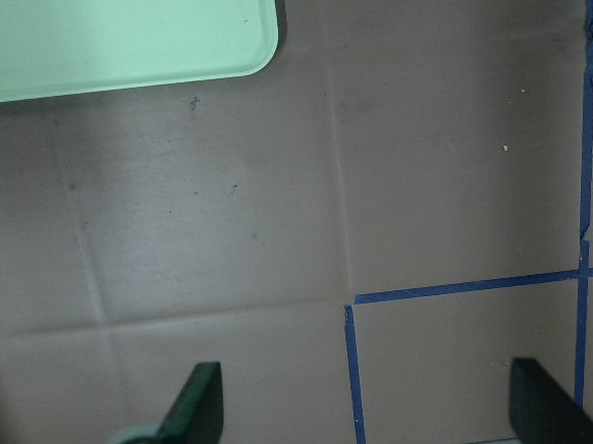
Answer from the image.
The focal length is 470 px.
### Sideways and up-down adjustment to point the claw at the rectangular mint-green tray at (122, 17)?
left 185 mm and up 186 mm

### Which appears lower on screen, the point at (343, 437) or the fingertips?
the point at (343, 437)

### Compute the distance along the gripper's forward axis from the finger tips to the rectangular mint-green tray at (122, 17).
approx. 251 mm

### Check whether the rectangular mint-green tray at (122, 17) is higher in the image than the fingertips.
yes

